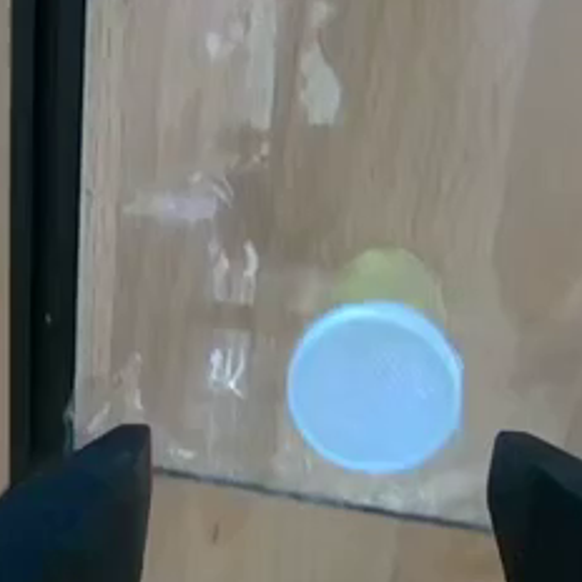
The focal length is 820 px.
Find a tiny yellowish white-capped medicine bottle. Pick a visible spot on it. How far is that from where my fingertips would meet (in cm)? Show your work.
Where the fingertips would meet: pixel (326, 467), depth ≈ 11.0 cm
Tiny yellowish white-capped medicine bottle: pixel (375, 377), depth ≈ 11.9 cm
Forward = object depth − fingertip depth = 11.9 − 11.0 = 0.9 cm
Right of the fingertips ≈ 0.8 cm
Down from the fingertips ≈ -1.1 cm
Distance = √(forward² + right² + down²) = √(0.9² + 0.8² + (-1.1)²) = 1.6 cm
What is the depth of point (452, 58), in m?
0.162
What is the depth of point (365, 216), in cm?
17.6
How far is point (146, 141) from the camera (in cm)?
17.9
